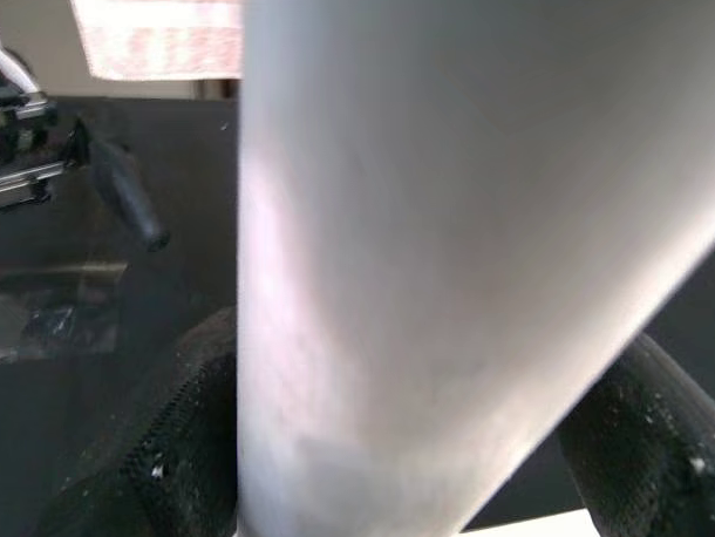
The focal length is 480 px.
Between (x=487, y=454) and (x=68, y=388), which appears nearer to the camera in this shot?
(x=487, y=454)

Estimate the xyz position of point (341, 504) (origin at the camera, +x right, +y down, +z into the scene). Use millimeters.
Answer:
(-2, 30, 61)

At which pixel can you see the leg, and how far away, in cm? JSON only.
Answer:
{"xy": [428, 247], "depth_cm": 4.7}

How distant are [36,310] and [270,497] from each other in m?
0.239

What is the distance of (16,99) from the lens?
7.21 inches

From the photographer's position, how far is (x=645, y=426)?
63 mm

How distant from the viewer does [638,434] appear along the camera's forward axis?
0.063 meters

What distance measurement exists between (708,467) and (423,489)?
0.110 feet

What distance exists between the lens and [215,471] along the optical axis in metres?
0.066

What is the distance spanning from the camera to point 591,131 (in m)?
0.041

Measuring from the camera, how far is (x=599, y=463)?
0.069m

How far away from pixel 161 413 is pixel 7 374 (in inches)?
8.54

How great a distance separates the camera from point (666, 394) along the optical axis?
62mm

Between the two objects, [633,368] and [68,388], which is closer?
[633,368]

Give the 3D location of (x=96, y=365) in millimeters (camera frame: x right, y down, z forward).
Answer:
(-130, 48, 236)

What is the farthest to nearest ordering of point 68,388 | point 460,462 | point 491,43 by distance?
point 68,388
point 460,462
point 491,43

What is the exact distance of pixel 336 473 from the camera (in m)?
0.058

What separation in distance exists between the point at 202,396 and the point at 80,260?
24.9cm
